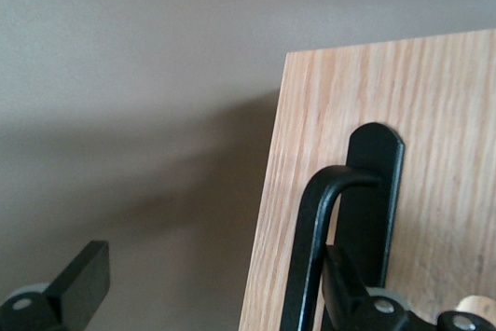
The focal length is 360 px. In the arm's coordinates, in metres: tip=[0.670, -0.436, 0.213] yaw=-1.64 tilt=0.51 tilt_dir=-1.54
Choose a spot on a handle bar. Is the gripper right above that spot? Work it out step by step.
Handle bar: pixel (310, 249)
Going straight down, the gripper lands at: (116, 146)
Error right in the image ≈ 0.025 m
Error up in the image ≈ 0.001 m
Image right, in the arm's axes = (cos(yaw), sin(yaw)) = (cos(-1.64), sin(-1.64)) = (-0.069, -0.998)
Image up, in the arm's axes = (-sin(yaw), cos(yaw)) = (0.998, -0.069)
Move = error right · image right + error up · image up = 0.025 · (-0.069, -0.998) + 0.001 · (0.998, -0.069) = (-0.001, -0.025) m
Goal = tip + move = (0.670, -0.436) + (-0.001, -0.025) = (0.669, -0.461) m
Length of the move = √((-0.001)² + (-0.025)²) = 0.025 m
Lined up (within 0.02 m)? 0.025 ≥ 0.02, so no
